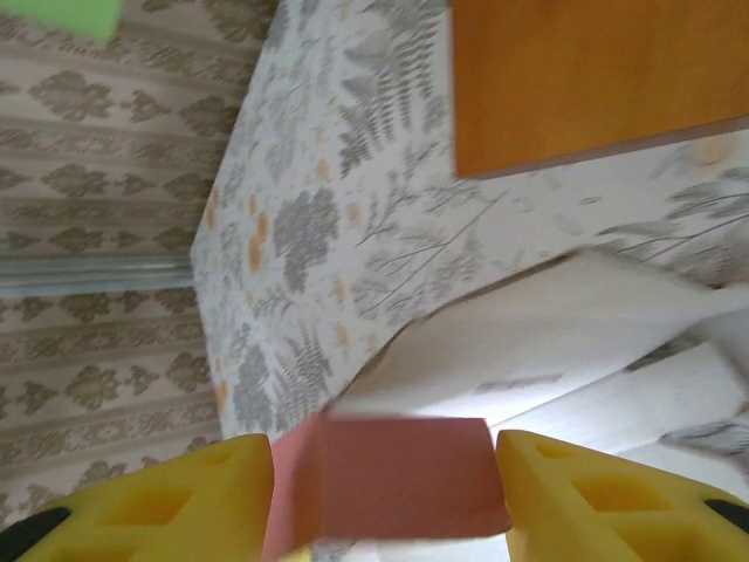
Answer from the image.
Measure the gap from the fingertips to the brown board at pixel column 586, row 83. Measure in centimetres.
14.6

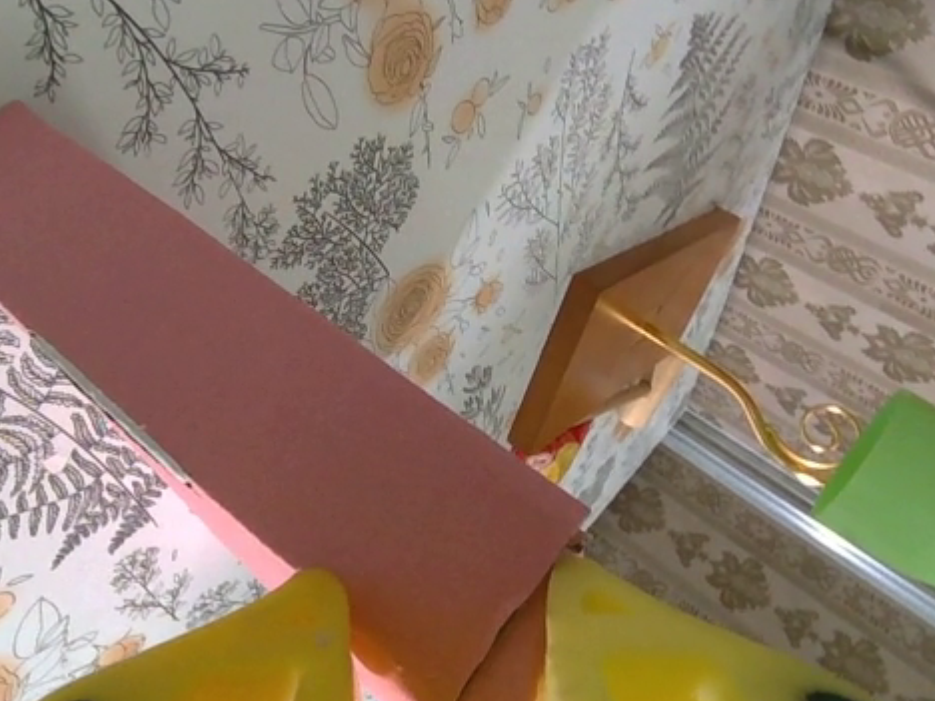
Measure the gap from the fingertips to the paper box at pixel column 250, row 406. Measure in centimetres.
3.7

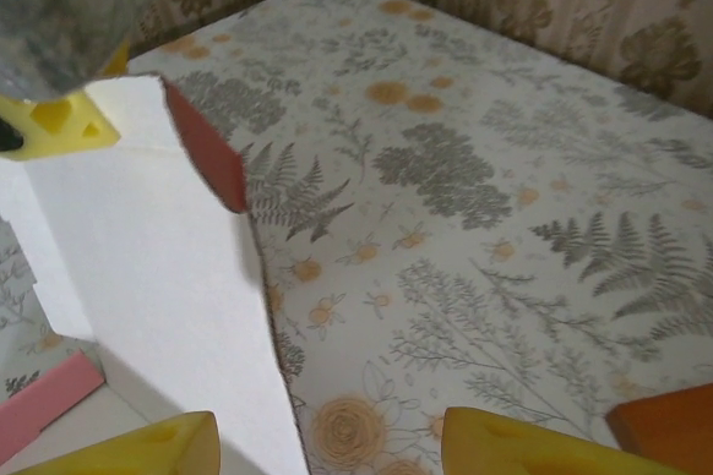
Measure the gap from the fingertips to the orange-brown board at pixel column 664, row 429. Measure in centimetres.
22.2

